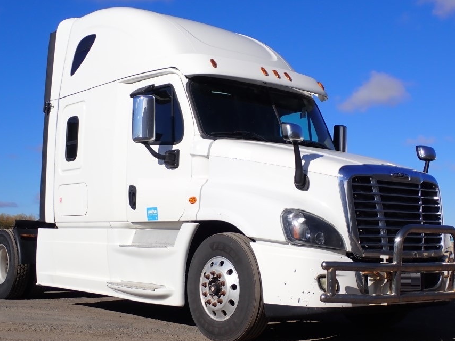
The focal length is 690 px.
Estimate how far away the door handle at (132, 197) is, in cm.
783.1
